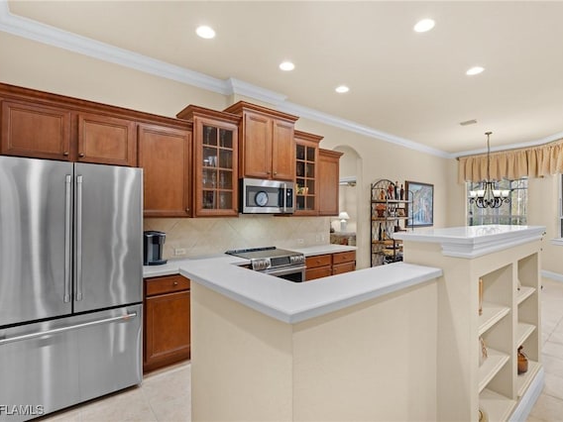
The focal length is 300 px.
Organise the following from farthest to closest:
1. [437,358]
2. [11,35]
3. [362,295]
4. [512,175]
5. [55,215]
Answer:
[512,175] > [11,35] > [55,215] > [437,358] > [362,295]

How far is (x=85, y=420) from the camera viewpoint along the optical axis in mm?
2108

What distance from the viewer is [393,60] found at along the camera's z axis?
9.83 feet

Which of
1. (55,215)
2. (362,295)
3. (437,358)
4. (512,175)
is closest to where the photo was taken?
(362,295)

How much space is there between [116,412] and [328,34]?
3.36m

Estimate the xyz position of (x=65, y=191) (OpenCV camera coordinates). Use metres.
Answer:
(-1.49, -0.13, 2.15)

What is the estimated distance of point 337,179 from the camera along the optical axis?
451cm

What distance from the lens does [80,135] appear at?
8.06 feet

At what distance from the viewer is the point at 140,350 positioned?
8.12 feet

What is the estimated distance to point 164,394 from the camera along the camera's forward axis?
238 cm

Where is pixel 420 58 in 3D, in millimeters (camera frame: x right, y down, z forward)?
(1387, -1512, 2944)

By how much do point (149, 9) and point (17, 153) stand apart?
1.43 metres

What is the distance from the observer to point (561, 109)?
169 inches

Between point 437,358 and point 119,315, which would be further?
point 119,315

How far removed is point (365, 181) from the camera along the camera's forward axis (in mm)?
5427

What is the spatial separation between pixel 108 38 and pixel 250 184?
1.83 meters

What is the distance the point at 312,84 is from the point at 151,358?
129 inches

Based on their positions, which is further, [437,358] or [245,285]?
[437,358]

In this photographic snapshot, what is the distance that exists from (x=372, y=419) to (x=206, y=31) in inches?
114

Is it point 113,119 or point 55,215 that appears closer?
point 55,215

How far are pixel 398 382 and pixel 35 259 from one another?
90.5 inches

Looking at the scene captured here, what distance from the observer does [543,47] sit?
8.82ft

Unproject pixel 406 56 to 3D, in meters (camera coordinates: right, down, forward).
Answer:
(1.23, -1.51, 2.91)
